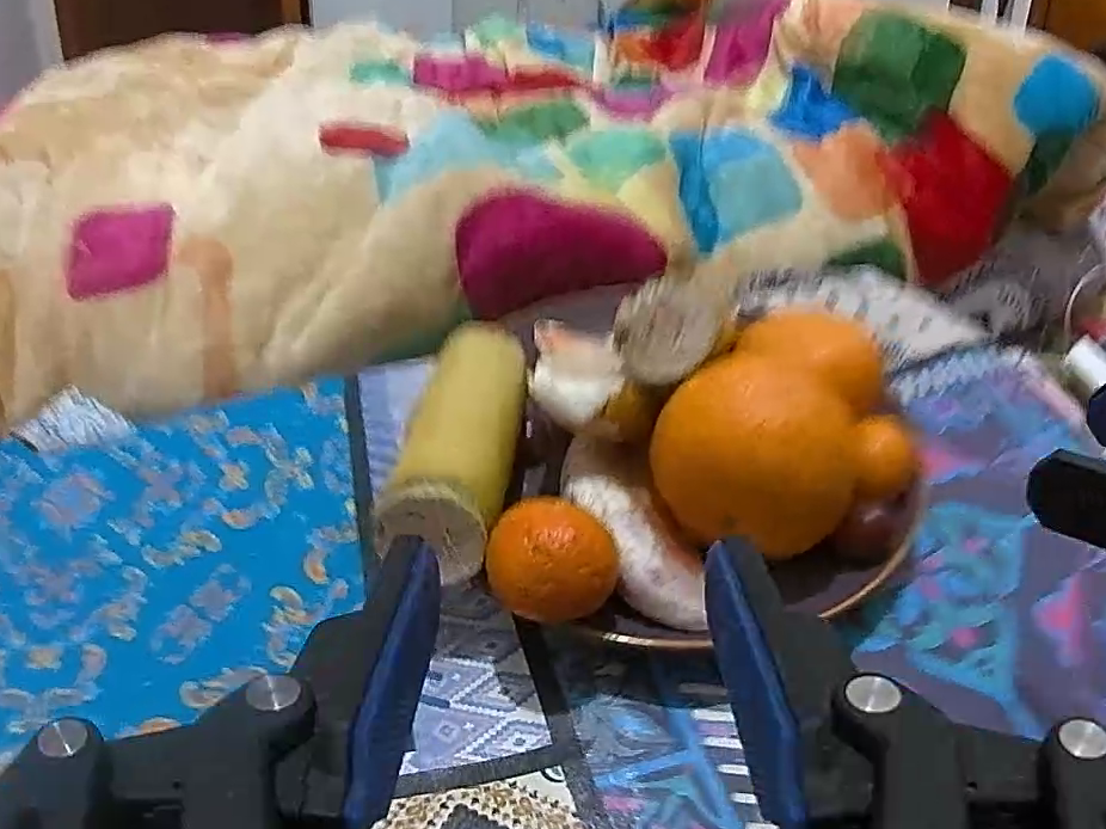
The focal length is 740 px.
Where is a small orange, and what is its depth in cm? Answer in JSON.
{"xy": [550, 554], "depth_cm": 19.2}
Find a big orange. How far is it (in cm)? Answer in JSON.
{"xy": [749, 452], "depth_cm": 20.4}
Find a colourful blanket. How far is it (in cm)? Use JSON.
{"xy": [185, 220], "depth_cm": 49.4}
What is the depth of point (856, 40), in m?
0.715
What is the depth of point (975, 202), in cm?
60.2
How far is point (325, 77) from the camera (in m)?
0.780
